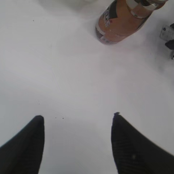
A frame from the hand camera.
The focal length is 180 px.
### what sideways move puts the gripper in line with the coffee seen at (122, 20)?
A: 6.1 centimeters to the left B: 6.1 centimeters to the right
B

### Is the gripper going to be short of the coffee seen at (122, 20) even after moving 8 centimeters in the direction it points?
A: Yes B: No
A

